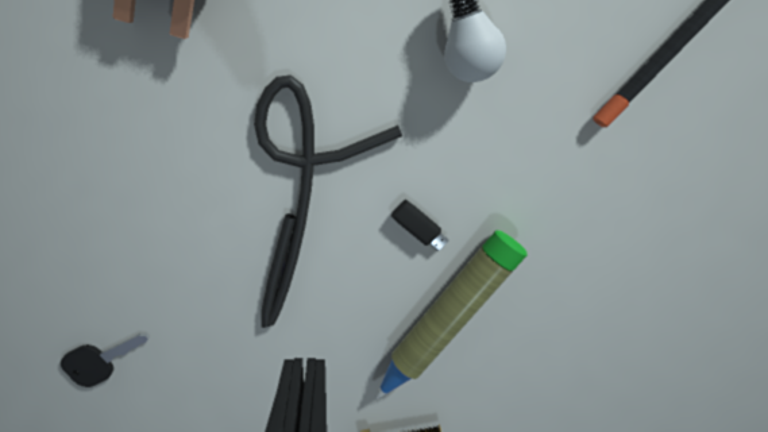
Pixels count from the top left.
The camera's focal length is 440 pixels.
From the current fingertip position, the pencil located at (682, 37) is reached by moving 14.6 centimeters right, 8.1 centimeters up and 10.4 centimeters forward.
From the current fingertip position, the bulb is reached by moving 5.7 centimeters right, 8.0 centimeters up and 8.8 centimeters forward.
To reach the plug located at (419, 226), the hand has to go right.
Looking at the key and the marker located at (454, 309), the one closer to the robot's fingers is the marker.
Measured sideways from the fingers, the position of the surface at (100, 343) is 12.3 centimeters left.
The lateral and vertical move bringing the gripper in line with the surface at (340, 124) is 0.8 centimeters right and 4.3 centimeters up.
